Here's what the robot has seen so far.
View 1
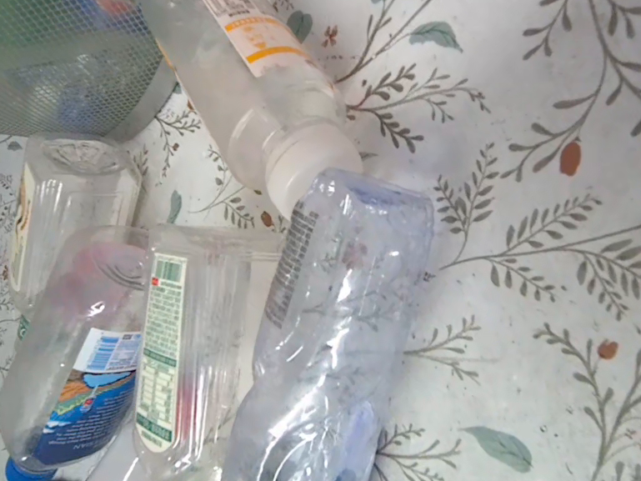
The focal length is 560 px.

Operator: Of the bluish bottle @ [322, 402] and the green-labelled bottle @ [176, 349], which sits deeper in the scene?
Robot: Looks like the green-labelled bottle.
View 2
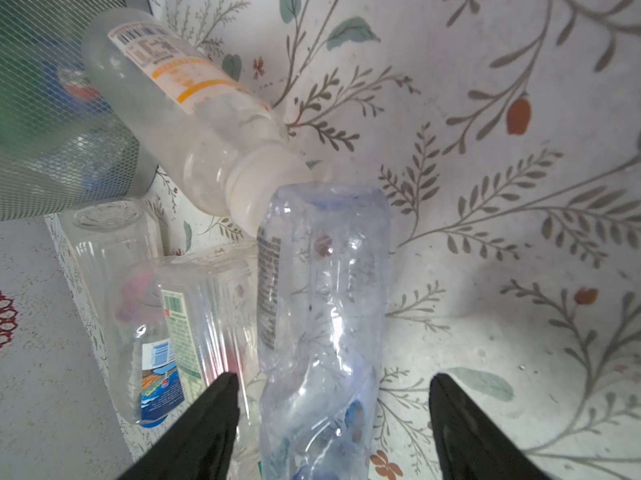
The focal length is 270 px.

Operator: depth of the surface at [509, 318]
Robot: Close to 10.2 cm.
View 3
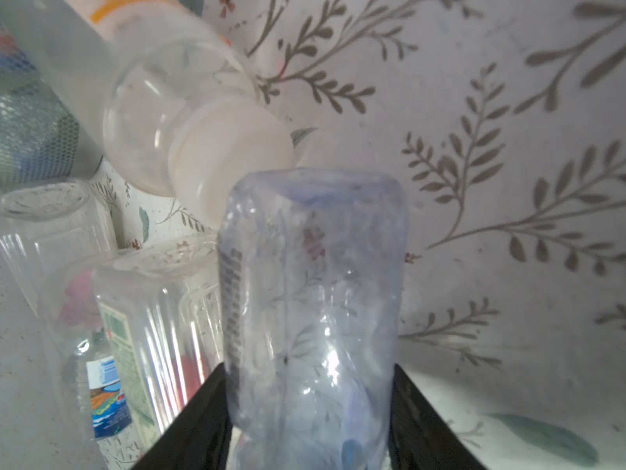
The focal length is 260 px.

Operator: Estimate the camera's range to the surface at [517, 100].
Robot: That's 6.7 cm.
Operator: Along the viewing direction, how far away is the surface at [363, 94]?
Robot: 8.8 cm.
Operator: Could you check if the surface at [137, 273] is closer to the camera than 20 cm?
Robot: Yes.
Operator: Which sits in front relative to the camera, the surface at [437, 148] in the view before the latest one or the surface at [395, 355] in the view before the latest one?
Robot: It's the surface at [437, 148] in the view before the latest one.
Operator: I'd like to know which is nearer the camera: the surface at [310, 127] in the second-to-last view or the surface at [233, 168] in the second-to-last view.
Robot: The surface at [233, 168] in the second-to-last view, it seems.
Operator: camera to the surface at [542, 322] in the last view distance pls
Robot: It's roughly 7.6 cm from the lens.
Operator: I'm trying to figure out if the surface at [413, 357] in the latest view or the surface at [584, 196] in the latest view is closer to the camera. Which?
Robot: I'd say the surface at [584, 196] in the latest view.
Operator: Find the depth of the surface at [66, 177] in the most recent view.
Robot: It's roughly 20.2 cm from the lens.
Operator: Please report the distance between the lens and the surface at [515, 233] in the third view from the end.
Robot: Somewhere near 20.1 cm.
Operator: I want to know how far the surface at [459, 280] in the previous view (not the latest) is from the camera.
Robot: 11.1 cm or so.
